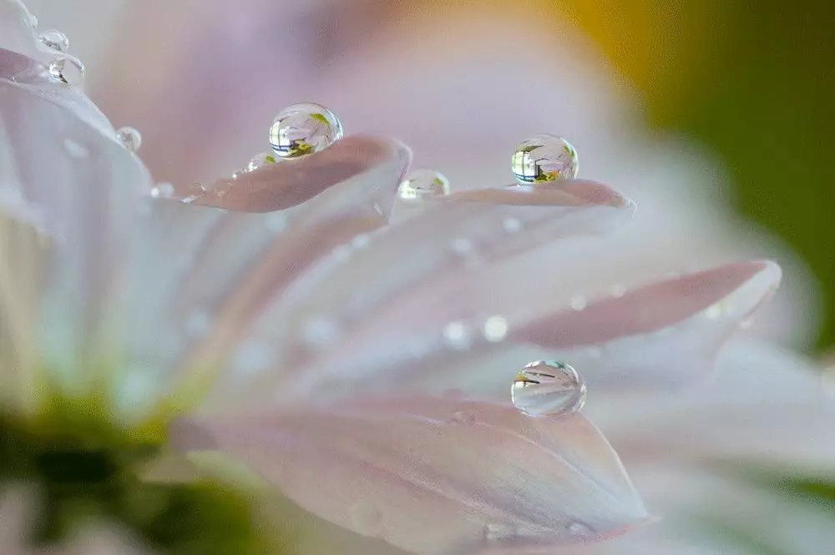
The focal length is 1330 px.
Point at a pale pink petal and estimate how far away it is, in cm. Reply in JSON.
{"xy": [417, 281], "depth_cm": 4.7}
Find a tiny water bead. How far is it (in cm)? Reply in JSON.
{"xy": [549, 390], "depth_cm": 4.3}
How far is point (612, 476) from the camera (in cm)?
4.1
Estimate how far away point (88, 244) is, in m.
0.043
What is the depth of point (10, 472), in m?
0.043
